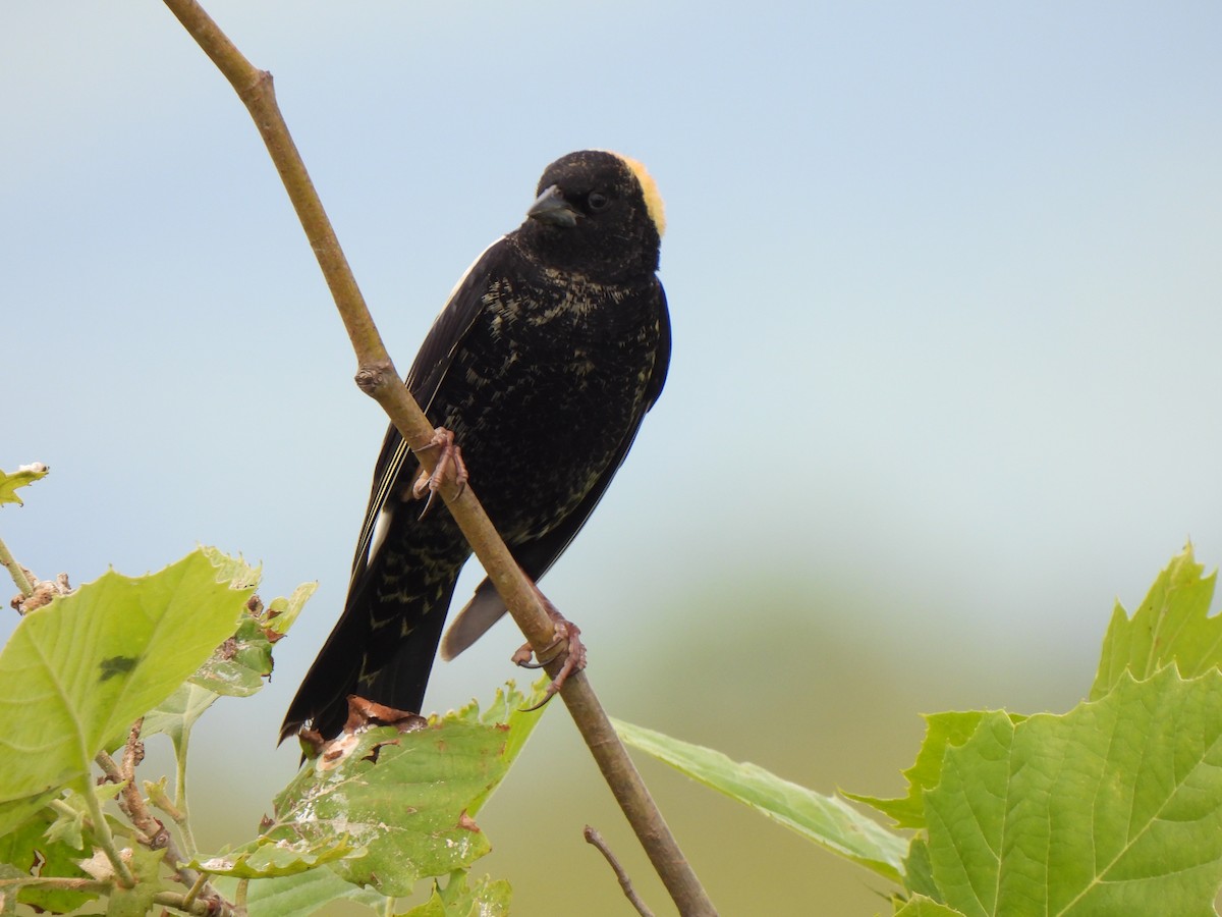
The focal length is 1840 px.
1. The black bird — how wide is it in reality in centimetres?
5.4 cm
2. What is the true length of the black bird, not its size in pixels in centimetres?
15.3 cm
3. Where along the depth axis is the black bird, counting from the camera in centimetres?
43.1 cm
